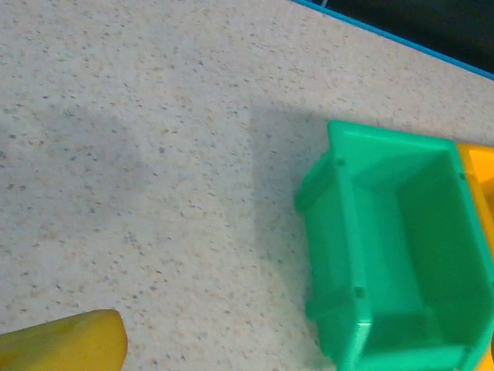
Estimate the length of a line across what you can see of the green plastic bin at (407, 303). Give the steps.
Real span ≈ 13.1 cm
Edges: (311, 261), (482, 233)
Apparent span = √((482 - 311)² + (261 - 233)²) = 173 px
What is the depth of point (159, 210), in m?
0.276
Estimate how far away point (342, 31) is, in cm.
45.3
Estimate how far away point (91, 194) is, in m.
0.262
